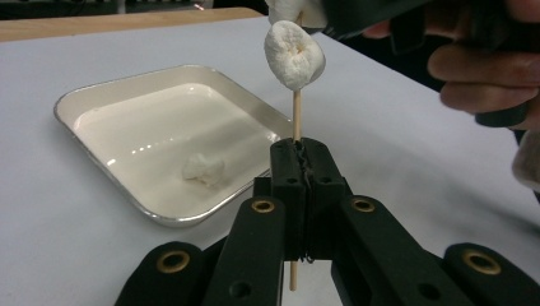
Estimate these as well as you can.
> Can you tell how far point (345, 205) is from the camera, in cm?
about 7.3 cm
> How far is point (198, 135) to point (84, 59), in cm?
about 15.5 cm
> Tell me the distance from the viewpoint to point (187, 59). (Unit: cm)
about 33.1 cm
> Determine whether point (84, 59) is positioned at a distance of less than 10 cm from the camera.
no
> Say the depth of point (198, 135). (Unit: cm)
about 23.5 cm
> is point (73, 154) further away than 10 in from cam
no
